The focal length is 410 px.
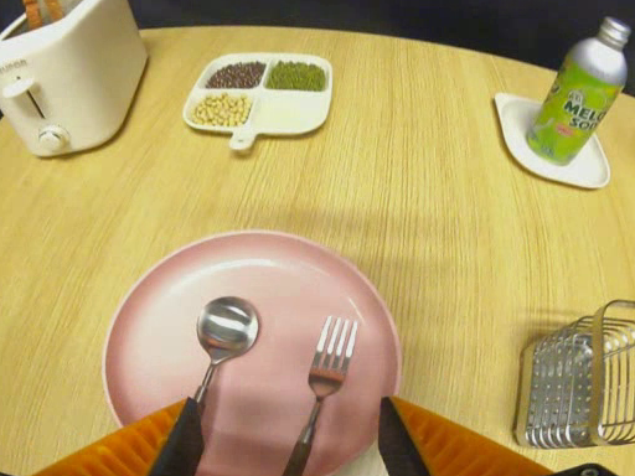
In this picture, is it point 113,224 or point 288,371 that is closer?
point 288,371

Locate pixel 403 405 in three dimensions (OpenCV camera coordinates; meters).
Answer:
(0.033, 0.072, 0.140)

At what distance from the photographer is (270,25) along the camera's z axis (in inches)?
25.82

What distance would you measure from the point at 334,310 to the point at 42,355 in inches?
9.73

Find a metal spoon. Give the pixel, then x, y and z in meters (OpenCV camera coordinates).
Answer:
[225,329], at (-0.065, 0.074, 0.276)

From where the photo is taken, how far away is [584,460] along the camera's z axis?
0.216 meters

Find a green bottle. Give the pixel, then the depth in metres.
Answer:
(579,97), 0.297 metres

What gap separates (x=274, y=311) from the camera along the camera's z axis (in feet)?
0.951

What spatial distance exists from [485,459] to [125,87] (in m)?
0.496

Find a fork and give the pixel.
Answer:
(314,407)

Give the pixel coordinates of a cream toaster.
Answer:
(62, 68)

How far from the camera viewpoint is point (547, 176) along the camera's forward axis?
36.3 centimetres

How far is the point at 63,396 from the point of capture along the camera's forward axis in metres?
0.253

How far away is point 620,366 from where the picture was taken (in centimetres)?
25.5

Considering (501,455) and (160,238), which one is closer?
(501,455)

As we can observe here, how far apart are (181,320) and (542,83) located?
56.6cm

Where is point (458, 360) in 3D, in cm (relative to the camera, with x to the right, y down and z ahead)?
(10.4, 10.1, 27.3)

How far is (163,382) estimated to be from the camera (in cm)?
25.8

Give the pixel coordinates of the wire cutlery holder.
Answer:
[602, 377]

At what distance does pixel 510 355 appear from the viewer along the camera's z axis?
273 mm

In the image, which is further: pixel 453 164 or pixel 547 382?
pixel 453 164
